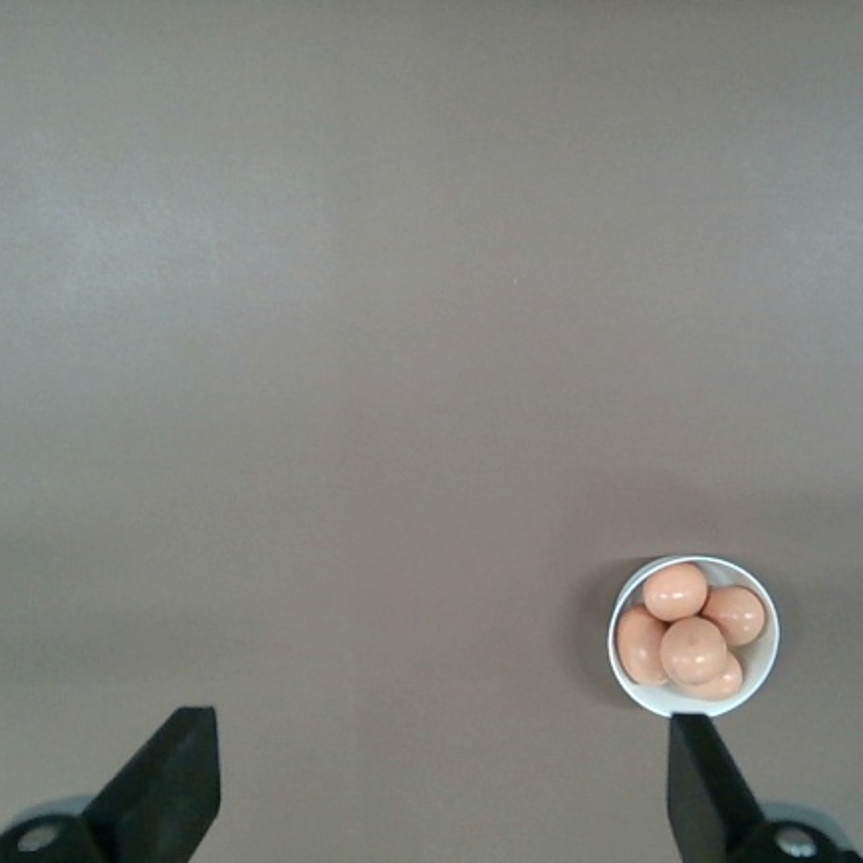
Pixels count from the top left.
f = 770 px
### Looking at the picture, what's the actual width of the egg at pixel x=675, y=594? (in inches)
approximately 1.8in

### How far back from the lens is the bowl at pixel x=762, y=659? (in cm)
approximately 52.9cm

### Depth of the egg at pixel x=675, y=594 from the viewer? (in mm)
approximately 514mm

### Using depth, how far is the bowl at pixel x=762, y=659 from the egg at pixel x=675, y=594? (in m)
approximately 0.082m

